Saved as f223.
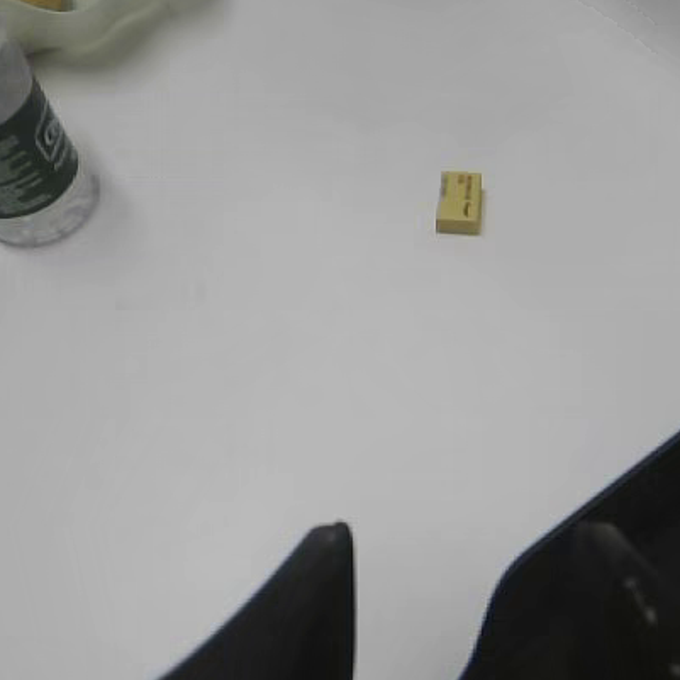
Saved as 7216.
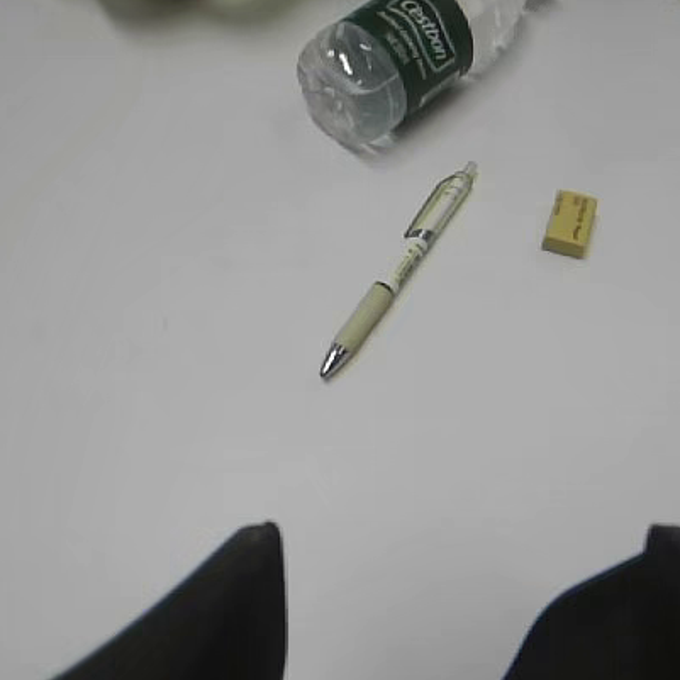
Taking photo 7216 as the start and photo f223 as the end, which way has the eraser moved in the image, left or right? left
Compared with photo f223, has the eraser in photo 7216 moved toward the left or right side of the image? right
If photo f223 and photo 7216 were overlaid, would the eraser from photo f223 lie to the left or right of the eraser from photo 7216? left
